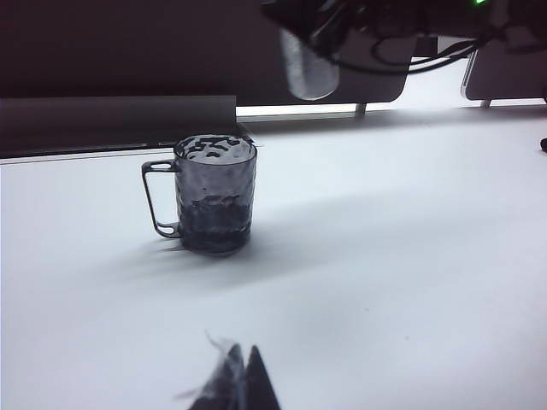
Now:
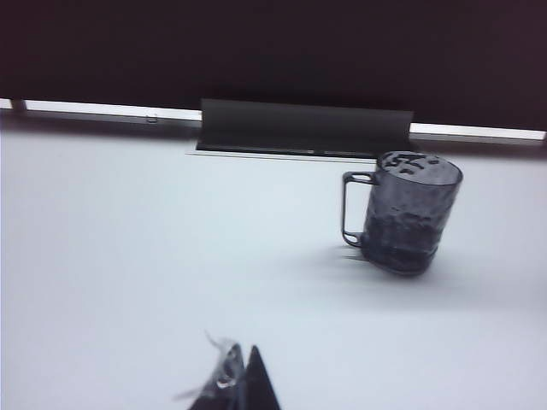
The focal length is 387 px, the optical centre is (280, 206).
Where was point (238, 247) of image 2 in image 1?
[36, 263]
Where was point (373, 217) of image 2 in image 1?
[181, 205]
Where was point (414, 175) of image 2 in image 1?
[220, 157]
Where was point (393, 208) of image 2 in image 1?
[196, 193]
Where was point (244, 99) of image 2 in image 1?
[46, 95]
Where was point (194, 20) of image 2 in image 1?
out of view
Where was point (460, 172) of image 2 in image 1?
[255, 149]
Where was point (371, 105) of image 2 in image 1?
[193, 92]
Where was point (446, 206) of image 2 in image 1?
[246, 183]
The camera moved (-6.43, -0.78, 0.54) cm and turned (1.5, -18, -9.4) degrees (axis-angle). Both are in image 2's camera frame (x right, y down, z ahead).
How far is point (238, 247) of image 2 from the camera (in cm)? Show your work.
Same point in image 1: (36, 263)
Lens distortion: small
Corrected for the turn = (36, 263) rotated by (-1.5, 18, 9.4) degrees = (175, 239)
Parallax in x = 175 − 238 = -63 px
Pixels from centre = 175 − 280 = -105 px
Depth = (focal length × move right − pixels from centre × move ahead) ÷ parallax = (387 × (-6.43) − (-105) × 0.54) ÷ (-63) = (-2488.41 − (-56.7)) ÷ (-63) = -2431.71 ÷ (-63) = 38.6 cm
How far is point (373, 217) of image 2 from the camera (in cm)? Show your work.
Same point in image 1: (181, 205)
Lens distortion: small
Corrected for the turn = (181, 205) rotated by (-1.5, 18, 9.4) degrees = (305, 209)
Parallax in x = 305 − 373 = -68 px
Pixels from centre = 305 − 280 = 25 px
Depth = (focal length × move right − pixels from centre × move ahead) ÷ parallax = (387 × (-6.43) − 25 × 0.54) ÷ (-68) = (-2488.41 − 13.5) ÷ (-68) = -2501.91 ÷ (-68) = 36.8 cm
